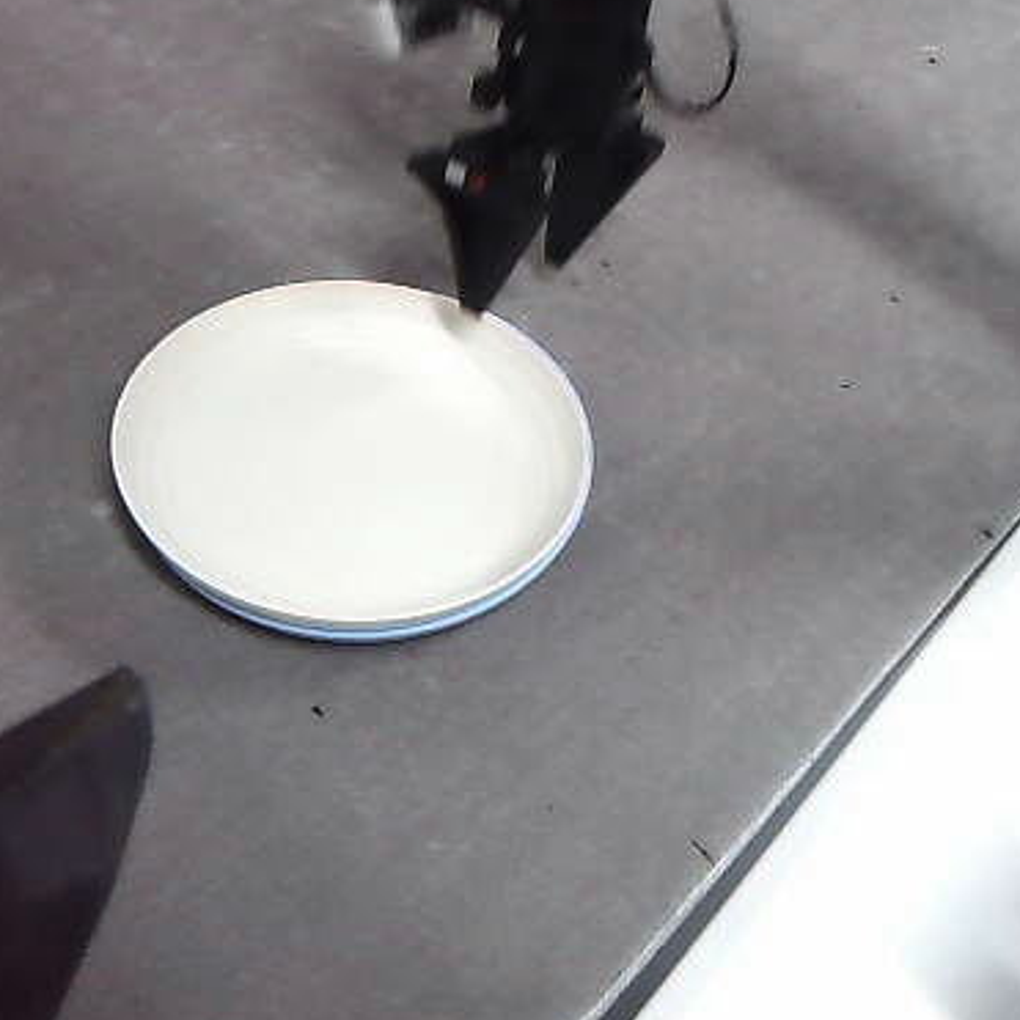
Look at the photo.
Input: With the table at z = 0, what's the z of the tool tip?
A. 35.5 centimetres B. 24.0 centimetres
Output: A. 35.5 centimetres
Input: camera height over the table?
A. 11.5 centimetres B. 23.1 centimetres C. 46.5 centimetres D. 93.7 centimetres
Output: C. 46.5 centimetres
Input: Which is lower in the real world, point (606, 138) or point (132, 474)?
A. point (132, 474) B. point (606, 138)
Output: A. point (132, 474)
